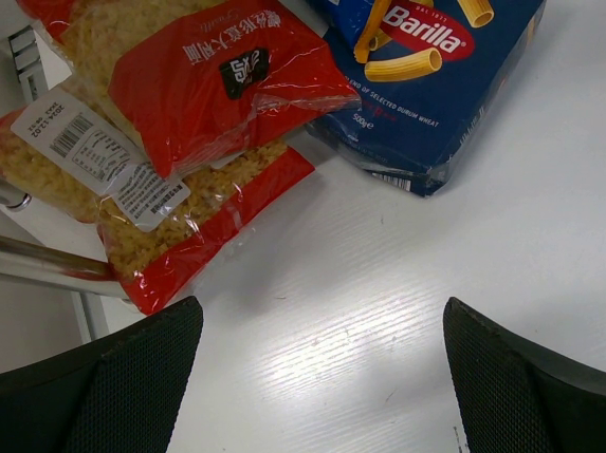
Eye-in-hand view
Current distance from fingertips to the red pasta bag at (x=210, y=83)?
=> ~0.188 meters.
